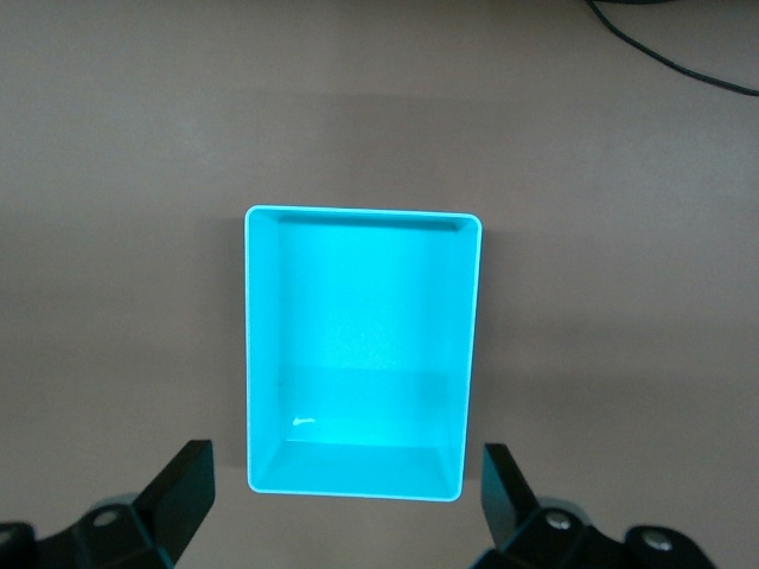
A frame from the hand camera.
Q1. How far must the fingertips go to be at the turquoise bin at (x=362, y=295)? Answer in m. Format: JSON
A1. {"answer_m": 0.398}

